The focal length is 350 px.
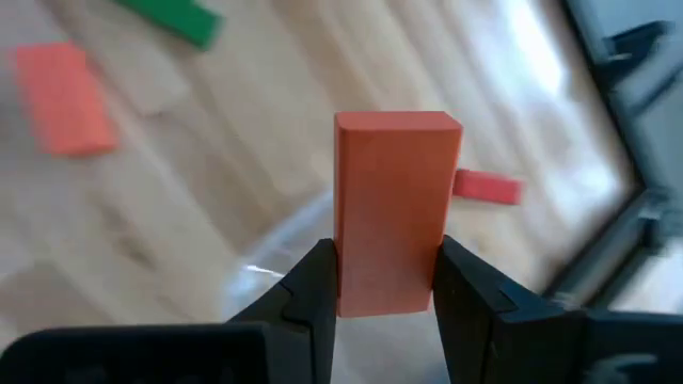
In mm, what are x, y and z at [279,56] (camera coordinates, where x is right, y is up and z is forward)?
(-55, 107, 271)

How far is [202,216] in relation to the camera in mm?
254

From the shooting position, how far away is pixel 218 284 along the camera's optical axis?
0.259 m

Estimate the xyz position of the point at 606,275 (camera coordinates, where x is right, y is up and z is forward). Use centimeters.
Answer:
(29.3, -9.4, 39.0)

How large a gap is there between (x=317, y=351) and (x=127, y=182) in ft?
0.725

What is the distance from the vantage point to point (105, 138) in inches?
8.32

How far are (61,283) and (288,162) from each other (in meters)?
0.171

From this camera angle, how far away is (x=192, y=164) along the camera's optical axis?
25.1cm

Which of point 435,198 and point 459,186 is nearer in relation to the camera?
point 435,198

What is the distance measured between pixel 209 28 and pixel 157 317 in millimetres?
209

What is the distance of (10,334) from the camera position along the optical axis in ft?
0.708

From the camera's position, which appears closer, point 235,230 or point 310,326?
point 310,326

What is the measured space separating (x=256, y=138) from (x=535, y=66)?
0.991ft

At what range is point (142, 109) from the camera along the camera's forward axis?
239 mm

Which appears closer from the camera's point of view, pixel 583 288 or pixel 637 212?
pixel 583 288

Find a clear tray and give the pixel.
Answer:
(280, 237)

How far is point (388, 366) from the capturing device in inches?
12.31

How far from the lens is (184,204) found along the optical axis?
250 mm
